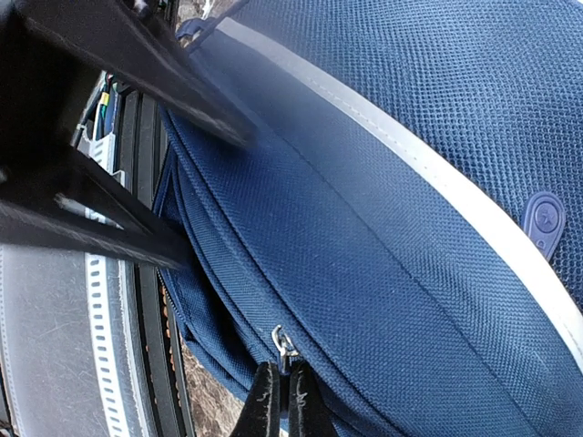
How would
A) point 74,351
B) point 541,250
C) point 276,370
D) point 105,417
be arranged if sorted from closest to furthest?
point 541,250 < point 276,370 < point 105,417 < point 74,351

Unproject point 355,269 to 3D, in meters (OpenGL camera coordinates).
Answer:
(0.019, -0.013, -0.079)

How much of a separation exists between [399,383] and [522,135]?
0.248ft

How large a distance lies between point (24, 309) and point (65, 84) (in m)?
0.45

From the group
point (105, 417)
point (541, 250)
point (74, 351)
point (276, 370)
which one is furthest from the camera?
point (74, 351)

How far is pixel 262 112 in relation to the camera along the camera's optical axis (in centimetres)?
10.1

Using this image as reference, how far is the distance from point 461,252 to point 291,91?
0.07 m

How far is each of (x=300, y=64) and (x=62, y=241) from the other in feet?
0.32

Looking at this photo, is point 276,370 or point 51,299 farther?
point 51,299

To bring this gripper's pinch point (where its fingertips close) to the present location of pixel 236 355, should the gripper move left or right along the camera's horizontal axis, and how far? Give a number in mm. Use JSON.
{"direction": "left", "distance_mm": 20}

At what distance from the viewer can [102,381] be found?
251 mm

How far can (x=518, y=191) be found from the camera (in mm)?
68

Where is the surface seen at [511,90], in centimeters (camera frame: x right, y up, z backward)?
(6.7, 3.8, -6.9)

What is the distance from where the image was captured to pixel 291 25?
0.349ft

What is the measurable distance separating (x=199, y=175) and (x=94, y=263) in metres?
0.25

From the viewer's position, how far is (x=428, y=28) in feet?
0.27

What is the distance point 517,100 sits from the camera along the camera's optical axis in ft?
0.22

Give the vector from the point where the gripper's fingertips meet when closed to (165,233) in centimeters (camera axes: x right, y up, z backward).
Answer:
(-4.4, 4.7, -1.7)

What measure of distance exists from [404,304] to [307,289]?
0.03m

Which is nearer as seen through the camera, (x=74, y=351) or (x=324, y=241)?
(x=324, y=241)

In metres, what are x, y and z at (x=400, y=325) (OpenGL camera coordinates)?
(0.030, -0.027, -0.072)

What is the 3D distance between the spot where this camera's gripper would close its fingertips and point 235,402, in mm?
135

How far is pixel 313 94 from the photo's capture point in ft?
0.32

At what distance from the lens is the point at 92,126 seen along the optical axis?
0.32 meters

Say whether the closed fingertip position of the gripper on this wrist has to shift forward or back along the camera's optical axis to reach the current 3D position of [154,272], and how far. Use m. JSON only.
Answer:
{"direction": "forward", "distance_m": 0.150}

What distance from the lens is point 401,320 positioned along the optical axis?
0.07 meters
